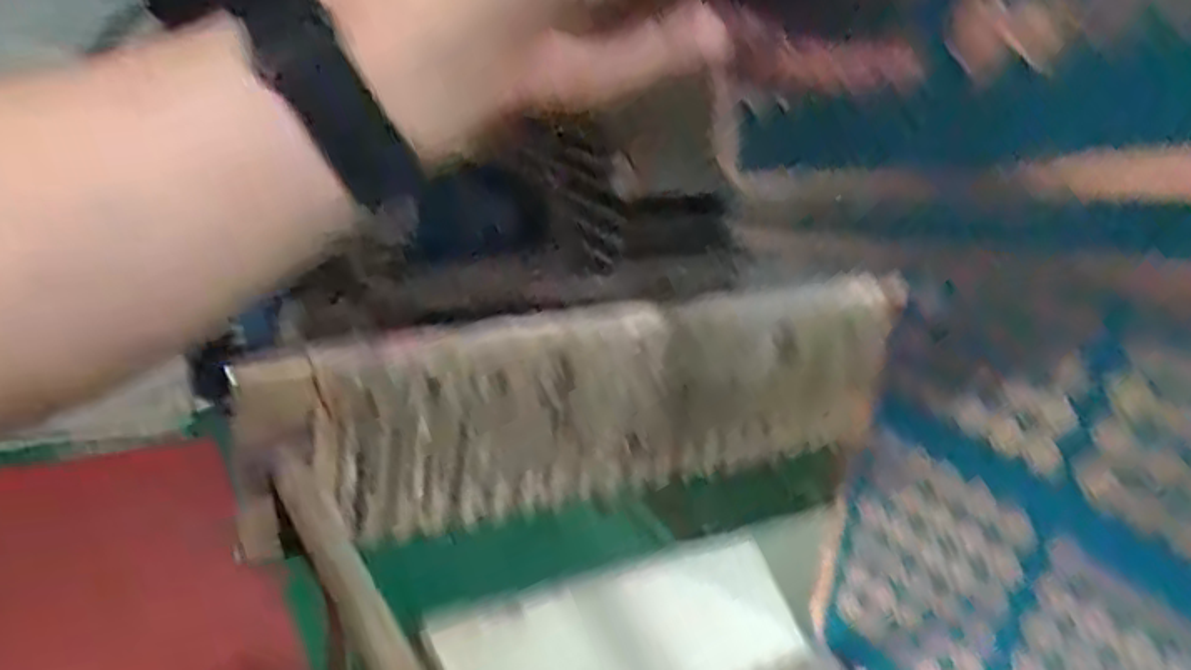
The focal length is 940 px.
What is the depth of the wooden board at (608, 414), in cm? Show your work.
Edge pixels: (235, 462), (882, 362)
Real span ≈ 28.8 cm
Span in pixels = sqrt((882 - 235)^2 + (462 - 362)^2) = 655 px
Distance from the camera = focal length * real span / span in pixels = 940 * 28.8 / 655 = 41.3 cm
